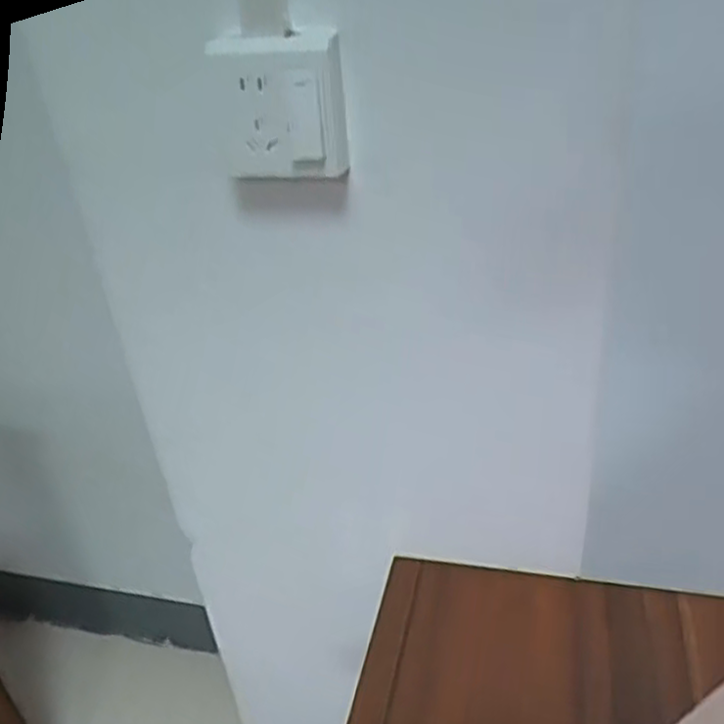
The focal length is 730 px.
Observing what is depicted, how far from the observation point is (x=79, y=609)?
1.661 meters

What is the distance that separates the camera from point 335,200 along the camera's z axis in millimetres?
533

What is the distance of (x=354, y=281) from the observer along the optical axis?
0.601 metres

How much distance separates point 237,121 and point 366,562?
1.666ft

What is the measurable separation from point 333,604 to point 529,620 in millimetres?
268

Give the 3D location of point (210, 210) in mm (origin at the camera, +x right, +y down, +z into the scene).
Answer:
(-123, -123, 591)

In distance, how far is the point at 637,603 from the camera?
65.2 cm

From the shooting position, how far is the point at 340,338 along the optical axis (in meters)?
0.659

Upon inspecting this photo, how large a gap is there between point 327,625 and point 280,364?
34.3 centimetres

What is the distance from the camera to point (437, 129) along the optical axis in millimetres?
519

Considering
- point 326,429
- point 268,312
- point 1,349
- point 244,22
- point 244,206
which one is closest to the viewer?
point 244,22

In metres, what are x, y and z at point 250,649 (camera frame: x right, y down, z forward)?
(-0.136, 0.351, 0.889)

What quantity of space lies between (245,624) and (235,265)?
0.473 metres

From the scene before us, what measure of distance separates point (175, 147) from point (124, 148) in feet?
0.174

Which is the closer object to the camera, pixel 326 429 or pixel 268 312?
pixel 268 312

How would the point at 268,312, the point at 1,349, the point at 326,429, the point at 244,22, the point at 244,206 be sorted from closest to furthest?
the point at 244,22
the point at 244,206
the point at 268,312
the point at 326,429
the point at 1,349

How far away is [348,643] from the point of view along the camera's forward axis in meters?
0.856

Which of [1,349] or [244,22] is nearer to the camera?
[244,22]

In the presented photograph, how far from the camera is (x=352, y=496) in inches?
30.75

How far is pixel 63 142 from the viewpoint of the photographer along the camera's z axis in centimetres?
59.5

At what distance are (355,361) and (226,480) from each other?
0.241 metres

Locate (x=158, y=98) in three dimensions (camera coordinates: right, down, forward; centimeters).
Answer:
(-14.4, -18.8, 51.7)

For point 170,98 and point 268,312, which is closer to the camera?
point 170,98
